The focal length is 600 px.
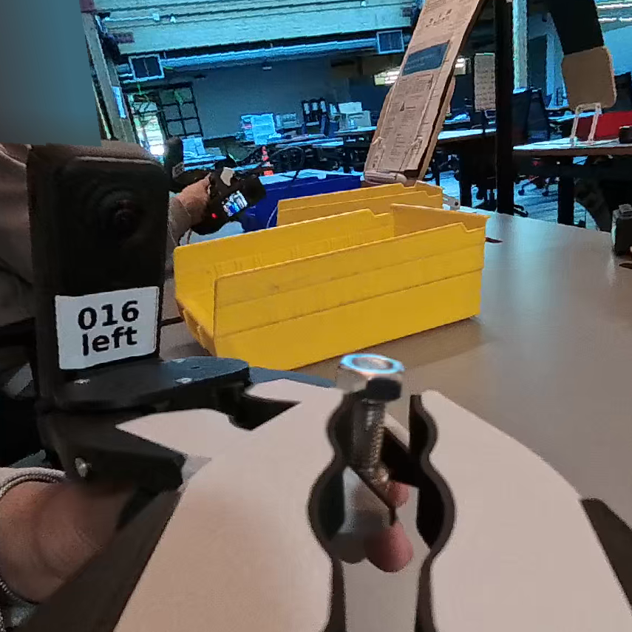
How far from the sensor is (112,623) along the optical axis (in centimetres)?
7.1

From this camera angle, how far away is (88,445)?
0.176 meters

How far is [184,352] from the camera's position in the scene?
2.257ft

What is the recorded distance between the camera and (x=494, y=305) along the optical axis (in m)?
0.677

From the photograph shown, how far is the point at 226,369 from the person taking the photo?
9.25 inches

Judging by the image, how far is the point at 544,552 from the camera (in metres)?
0.077
